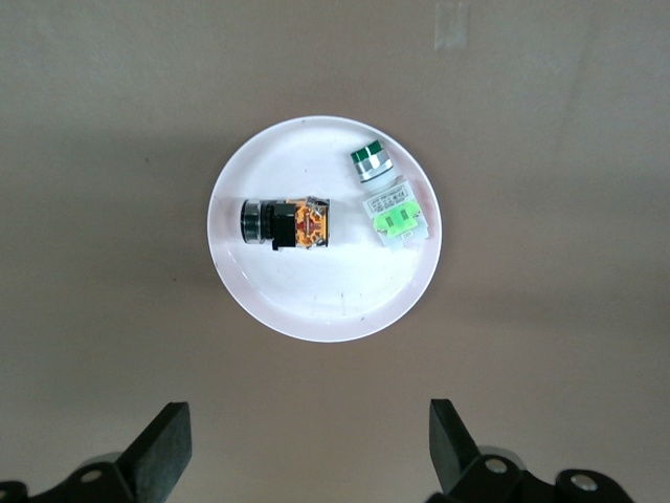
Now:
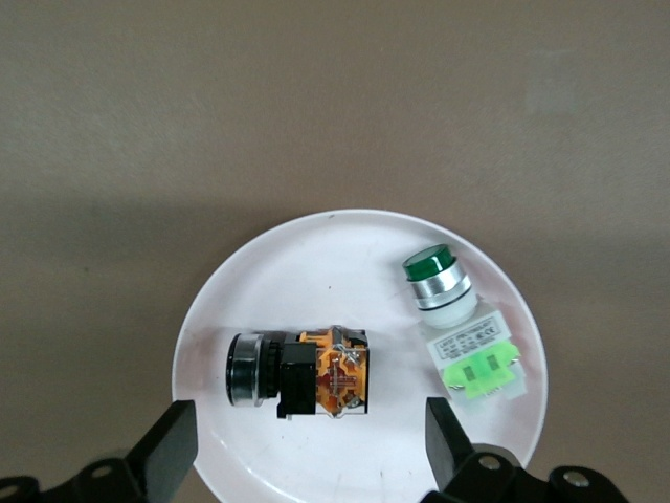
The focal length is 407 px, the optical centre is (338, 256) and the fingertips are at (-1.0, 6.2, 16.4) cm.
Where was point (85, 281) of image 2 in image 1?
[146, 168]
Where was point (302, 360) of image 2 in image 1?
[286, 214]
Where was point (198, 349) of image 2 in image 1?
[223, 211]
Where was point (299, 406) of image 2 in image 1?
[285, 241]
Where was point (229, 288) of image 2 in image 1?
[240, 171]
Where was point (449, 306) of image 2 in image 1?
[376, 178]
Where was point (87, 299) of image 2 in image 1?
[149, 180]
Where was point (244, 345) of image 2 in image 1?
[250, 205]
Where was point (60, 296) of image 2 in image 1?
[130, 178]
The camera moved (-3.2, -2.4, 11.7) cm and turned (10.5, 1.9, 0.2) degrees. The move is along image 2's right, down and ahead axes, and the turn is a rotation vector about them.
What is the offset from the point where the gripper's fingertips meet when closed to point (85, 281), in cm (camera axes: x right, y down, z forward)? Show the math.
Same point in image 1: (146, 168)
Lens distortion: small
Corrected for the turn = (146, 168) rotated by (-10.5, -1.9, -0.2) degrees = (134, 244)
Disparity in x = 134 - 85 = 49 px
Pixels from centre = 134 - 338 = -204 px
Depth = (focal length * move right - pixels from centre * move ahead) / disparity = (407 * (-3.2) - (-204) * 11.7) / 49 = (-1302.4 - (-2386.8)) / 49 = 1084.4 / 49 = 22.1 cm
Right of the camera: about -13.9 cm
Down from the camera: about 1.4 cm
From the fingertips = (right, down, depth) - fingertips = (-13.9, 1.4, 22.1) - (-1.0, 6.2, 16.4) = (-12.9, -4.8, 5.7) cm
Between the fingers? no
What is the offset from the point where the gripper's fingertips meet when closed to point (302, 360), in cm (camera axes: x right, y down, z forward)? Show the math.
Same point in image 1: (286, 214)
Lens distortion: small
Corrected for the turn = (286, 214) rotated by (-10.5, -1.9, -0.2) degrees = (272, 289)
Disparity in y = 289 - 360 = -71 px
Pixels from centre = 289 - 256 = 33 px
Depth = (focal length * move down - pixels from centre * move ahead) / disparity = (407 * (-2.4) - 33 * 11.7) / (-71) = (-976.8 - 386.1) / (-71) = -1362.9 / (-71) = 19.2 cm
Right of the camera = (x - centre x) * depth / focal length = (302 - 338) * 19.2 / 407 = -1.7 cm
Down from the camera = (y - centre y) * depth / focal length = (360 - 256) * 19.2 / 407 = 4.9 cm
From the fingertips = (right, down, depth) - fingertips = (-1.7, 4.9, 19.2) - (-1.0, 6.2, 16.4) = (-0.7, -1.3, 2.8) cm
Between the fingers? no
